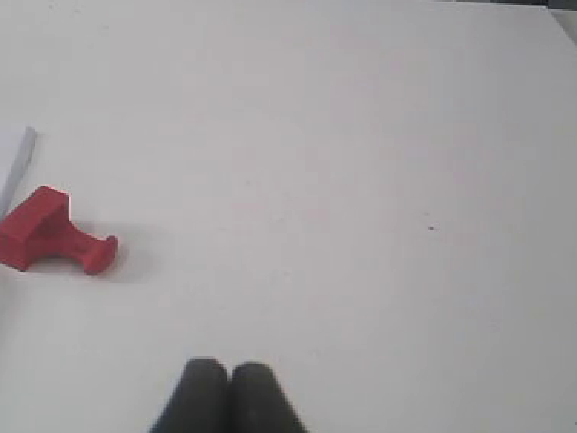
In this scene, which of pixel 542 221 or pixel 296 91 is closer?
pixel 542 221

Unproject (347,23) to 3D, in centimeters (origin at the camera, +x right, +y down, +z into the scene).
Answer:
(4.9, -16.1, 63.7)

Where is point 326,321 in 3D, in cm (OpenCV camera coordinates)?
(1.7, 4.9, 35.5)

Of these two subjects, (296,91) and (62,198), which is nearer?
(62,198)

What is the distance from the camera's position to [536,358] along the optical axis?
0.348 m

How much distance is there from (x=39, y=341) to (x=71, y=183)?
0.400ft

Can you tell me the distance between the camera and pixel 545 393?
332 millimetres

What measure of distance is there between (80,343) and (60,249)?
0.059 meters

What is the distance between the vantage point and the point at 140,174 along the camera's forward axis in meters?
0.439

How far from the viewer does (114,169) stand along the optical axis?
439mm

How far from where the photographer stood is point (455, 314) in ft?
1.202

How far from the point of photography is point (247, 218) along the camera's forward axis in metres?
0.413

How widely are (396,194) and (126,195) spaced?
15.5 centimetres

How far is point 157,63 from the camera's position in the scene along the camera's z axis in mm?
554

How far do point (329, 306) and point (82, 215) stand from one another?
143mm

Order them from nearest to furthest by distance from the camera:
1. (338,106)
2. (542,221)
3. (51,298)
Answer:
(51,298)
(542,221)
(338,106)

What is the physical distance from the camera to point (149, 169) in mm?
442

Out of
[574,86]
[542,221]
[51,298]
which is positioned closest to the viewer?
[51,298]

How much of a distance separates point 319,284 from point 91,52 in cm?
29.2

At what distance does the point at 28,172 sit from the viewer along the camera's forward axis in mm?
429

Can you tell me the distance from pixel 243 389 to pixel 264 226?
1.007 feet

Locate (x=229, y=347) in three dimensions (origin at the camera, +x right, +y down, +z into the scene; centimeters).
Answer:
(-2.6, 5.9, 33.6)

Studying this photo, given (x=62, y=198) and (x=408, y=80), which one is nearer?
(x=62, y=198)
